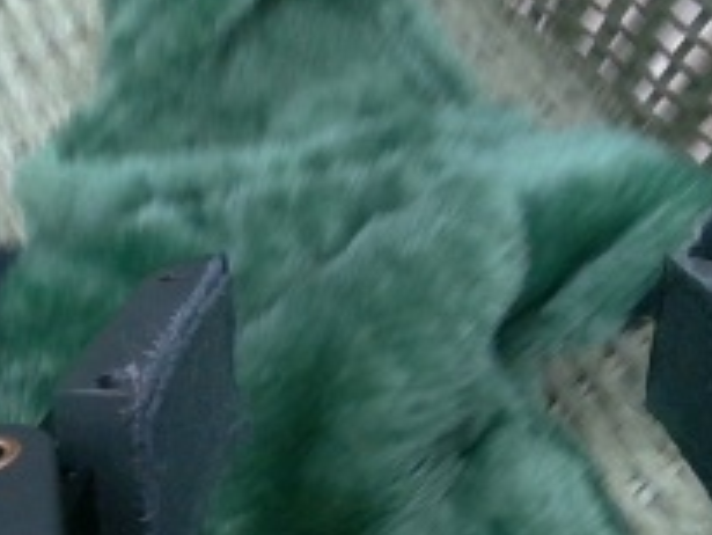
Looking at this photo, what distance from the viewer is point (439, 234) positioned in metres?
0.133

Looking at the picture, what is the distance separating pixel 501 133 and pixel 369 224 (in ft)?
0.124

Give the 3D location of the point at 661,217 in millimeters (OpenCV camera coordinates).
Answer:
(55, -9, 134)

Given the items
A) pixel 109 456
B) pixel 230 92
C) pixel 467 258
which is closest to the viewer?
pixel 109 456

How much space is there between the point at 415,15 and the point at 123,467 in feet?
0.601

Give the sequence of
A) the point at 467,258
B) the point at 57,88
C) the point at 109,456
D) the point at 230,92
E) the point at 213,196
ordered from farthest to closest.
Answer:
1. the point at 57,88
2. the point at 230,92
3. the point at 213,196
4. the point at 467,258
5. the point at 109,456

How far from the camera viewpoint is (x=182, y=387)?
0.081m

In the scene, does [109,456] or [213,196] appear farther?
[213,196]

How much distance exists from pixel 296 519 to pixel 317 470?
0.43 inches

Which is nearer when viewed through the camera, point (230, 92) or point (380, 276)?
point (380, 276)

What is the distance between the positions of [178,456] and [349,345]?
6.0 cm

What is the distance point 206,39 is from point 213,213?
58 millimetres

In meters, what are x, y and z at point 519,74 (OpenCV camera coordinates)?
(0.050, -0.059, 0.230)

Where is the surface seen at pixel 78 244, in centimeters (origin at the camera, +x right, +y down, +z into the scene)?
(-5.9, -0.5, 16.2)

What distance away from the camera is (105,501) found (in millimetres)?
71

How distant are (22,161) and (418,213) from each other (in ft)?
0.439

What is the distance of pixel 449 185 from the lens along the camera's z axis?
0.449ft

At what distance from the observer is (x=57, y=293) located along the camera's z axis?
0.525 ft

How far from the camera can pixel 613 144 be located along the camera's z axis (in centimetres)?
14.4

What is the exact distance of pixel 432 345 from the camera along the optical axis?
131mm

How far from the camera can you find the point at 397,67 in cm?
21.9

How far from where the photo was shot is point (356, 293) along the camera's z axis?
13.8 centimetres

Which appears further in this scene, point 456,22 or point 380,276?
point 456,22
